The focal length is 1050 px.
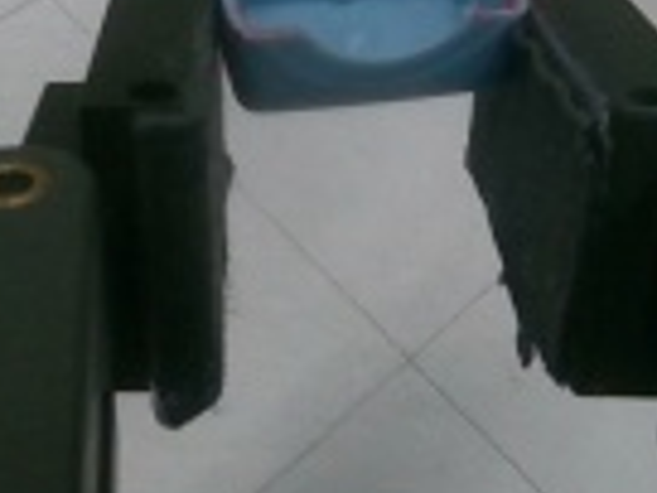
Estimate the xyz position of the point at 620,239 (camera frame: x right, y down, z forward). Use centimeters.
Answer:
(2.4, -0.1, 8.8)

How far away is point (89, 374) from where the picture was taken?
0.062 metres

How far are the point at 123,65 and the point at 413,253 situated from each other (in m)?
0.086

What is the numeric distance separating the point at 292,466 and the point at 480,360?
3.2 cm

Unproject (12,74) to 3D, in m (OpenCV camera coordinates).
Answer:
(-0.054, -0.029, 0.175)

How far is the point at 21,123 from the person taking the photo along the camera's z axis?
171 mm

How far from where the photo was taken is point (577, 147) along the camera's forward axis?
3.46 inches

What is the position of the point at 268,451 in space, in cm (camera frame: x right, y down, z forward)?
(-0.9, 2.8, 15.0)

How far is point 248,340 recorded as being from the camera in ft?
0.517

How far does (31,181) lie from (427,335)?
9.0cm

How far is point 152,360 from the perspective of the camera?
8.9cm

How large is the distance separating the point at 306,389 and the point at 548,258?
66 mm

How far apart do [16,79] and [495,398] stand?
94 millimetres

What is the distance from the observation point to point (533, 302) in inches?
3.90

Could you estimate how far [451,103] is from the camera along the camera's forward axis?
180 mm

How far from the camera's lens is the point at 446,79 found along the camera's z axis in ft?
0.334

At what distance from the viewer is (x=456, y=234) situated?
0.550 ft
